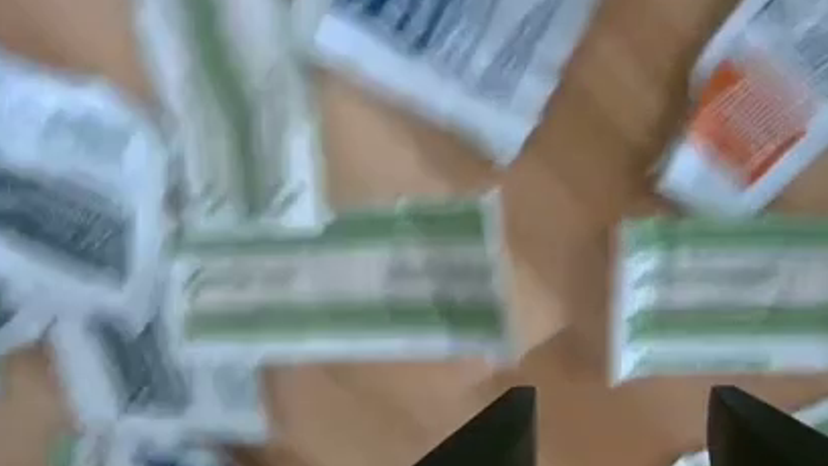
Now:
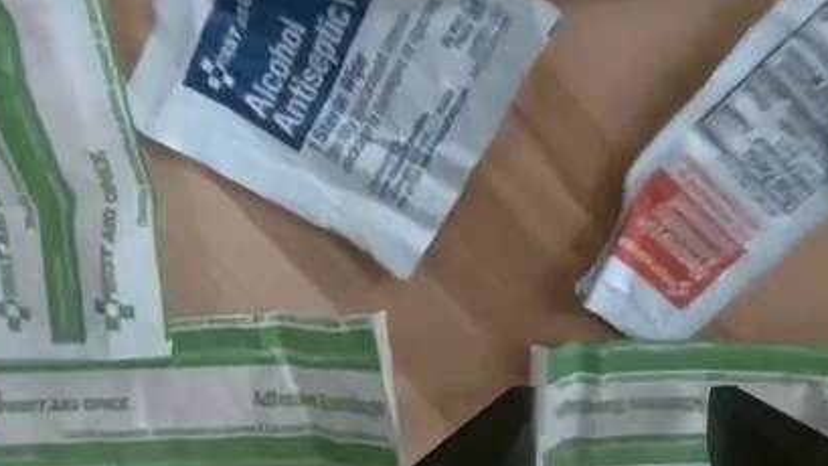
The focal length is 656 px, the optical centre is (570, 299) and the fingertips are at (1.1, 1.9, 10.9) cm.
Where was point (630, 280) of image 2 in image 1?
[701, 161]
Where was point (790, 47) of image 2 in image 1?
out of view
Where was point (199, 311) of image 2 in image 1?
[349, 196]
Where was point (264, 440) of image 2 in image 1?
[397, 309]
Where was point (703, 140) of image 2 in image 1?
[763, 30]
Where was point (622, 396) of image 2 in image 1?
[693, 270]
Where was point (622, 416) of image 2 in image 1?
[694, 288]
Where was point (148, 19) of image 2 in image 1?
out of view
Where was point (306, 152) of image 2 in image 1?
[428, 58]
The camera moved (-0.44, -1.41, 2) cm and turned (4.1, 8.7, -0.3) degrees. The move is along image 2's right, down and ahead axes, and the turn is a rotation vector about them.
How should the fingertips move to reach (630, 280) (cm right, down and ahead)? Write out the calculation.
In image 1: (701, 161)
Lens distortion: small
Corrected for the turn = (701, 161) rotated by (-4.1, -8.7, 0.3) degrees = (599, 212)
Parallax in y = 212 - 280 = -68 px
Pixels from centre = 212 - 299 = -87 px
Depth = (focal length · move down - pixels from centre · move ahead) / parallax = (656 · (-1.41) - (-87) · 2) / (-68) = (-924.96 - (-174)) / (-68) = -750.96 / (-68) = 11.0 cm
Right of the camera = (x - centre x) · depth / focal length = (630 - 570) · 11.0 / 656 = 1.0 cm
Down from the camera = (y - centre y) · depth / focal length = (280 - 299) · 11.0 / 656 = -0.3 cm
Offset = (right, down, depth) - fingertips = (1.0, -0.3, 11.0) - (1.1, 1.9, 10.9) = (-0.1, -2.2, 0.1) cm
Between the fingers? no
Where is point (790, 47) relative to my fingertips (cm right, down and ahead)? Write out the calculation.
In image 1: out of view, so can't triangulate
Estimated depth ≈ 9.4 cm
Right of the camera = (x - centre x) · depth / focal length = (790 - 570) · 9.4 / 656 = 3.2 cm
Down from the camera = (y - centre y) · depth / focal length = (47 - 299) · 9.4 / 656 = -3.6 cm
Offset = (right, down, depth) - fingertips = (3.2, -3.6, 9.4) - (1.1, 1.9, 10.9) = (2.1, -5.5, -1.5) cm
Between the fingers? no
